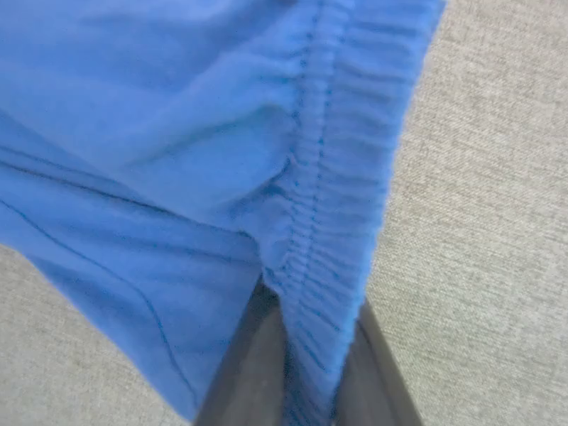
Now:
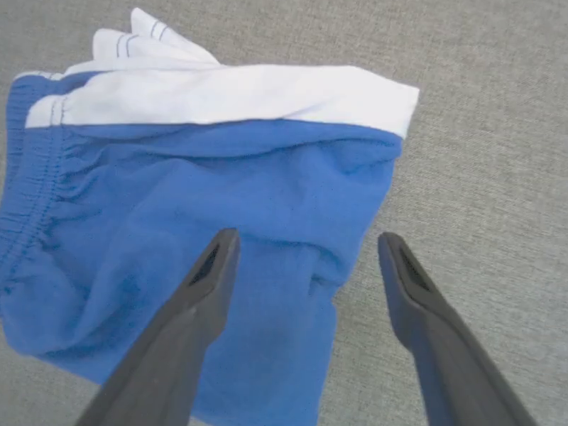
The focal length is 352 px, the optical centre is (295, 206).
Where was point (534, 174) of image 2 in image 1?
[509, 98]
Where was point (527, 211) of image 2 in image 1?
[498, 146]
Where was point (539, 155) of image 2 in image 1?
[517, 75]
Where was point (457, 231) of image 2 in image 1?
[407, 170]
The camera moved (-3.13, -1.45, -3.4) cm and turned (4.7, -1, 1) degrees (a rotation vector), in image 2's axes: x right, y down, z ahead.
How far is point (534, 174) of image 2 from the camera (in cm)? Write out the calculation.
In image 1: (509, 98)
Lens distortion: small
Without the rotation = (509, 98) rotated by (-4.7, 1, -1) degrees = (511, 124)
Parallax in y = 124 - 174 = -50 px
Pixels from centre = 124 - 206 = -82 px
Depth = (focal length * move down - pixels from centre * move ahead) / parallax = (352 * (-1.45) - (-82) * (-3.4)) / (-50) = (-510.4 - 278.8) / (-50) = -789.2 / (-50) = 15.8 cm
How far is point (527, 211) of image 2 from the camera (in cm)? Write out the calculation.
In image 1: (498, 146)
Lens distortion: small
Without the rotation = (498, 146) rotated by (-4.7, 1, -1) degrees = (503, 171)
Parallax in y = 171 - 211 = -40 px
Pixels from centre = 171 - 206 = -35 px
Depth = (focal length * move down - pixels from centre * move ahead) / parallax = (352 * (-1.45) - (-35) * (-3.4)) / (-40) = (-510.4 - 119) / (-40) = -629.4 / (-40) = 15.7 cm
